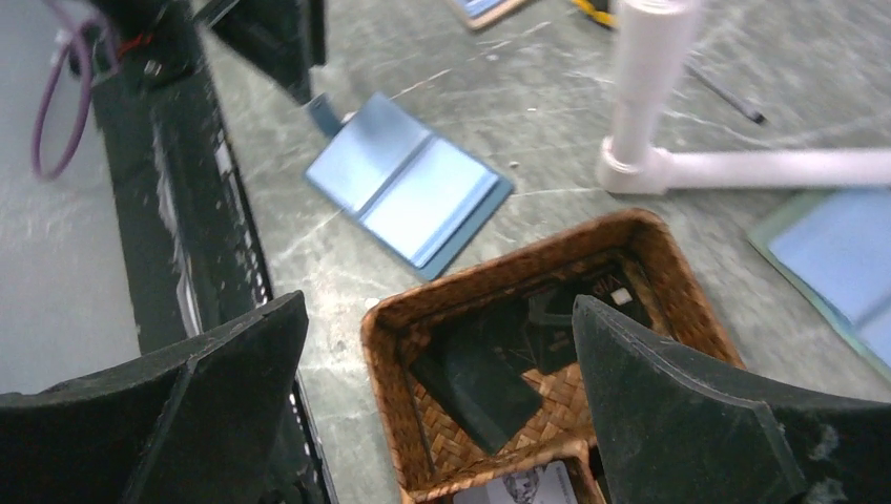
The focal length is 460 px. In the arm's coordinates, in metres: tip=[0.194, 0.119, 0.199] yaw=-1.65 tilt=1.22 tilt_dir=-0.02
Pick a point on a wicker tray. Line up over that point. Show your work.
Wicker tray: at (440, 462)
Where the gripper would land: (493, 363)
Gap right in the image ≈ -0.039 m
Gap up in the image ≈ -0.065 m
Image right, in the arm's axes = (cos(yaw), sin(yaw)) = (cos(-1.65), sin(-1.65)) = (-0.079, -0.997)
Image up, in the arm's axes = (-sin(yaw), cos(yaw)) = (0.997, -0.079)
Move = gap right · image right + gap up · image up = -0.039 · (-0.079, -0.997) + (-0.065) · (0.997, -0.079) = (-0.062, 0.044) m
New position = tip + move = (0.194, 0.119) + (-0.062, 0.044) = (0.132, 0.163) m
Distance to move = √((-0.062)² + 0.044²) = 0.076 m
Lined up already (within 0.02 m)? 0.076 ≥ 0.02, so no
